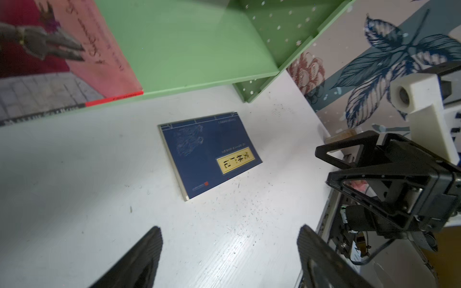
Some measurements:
Estimate the camera's range to the yellow label.
Estimated at 33.1 centimeters.

From the navy book @ (212, 152), how far is the cover @ (66, 69)?
Somewhere around 22.4 centimeters.

the navy book, width
13.0 centimeters

Tell which is farther away: the navy book or the cover @ (66, 69).
The more distant is the navy book.

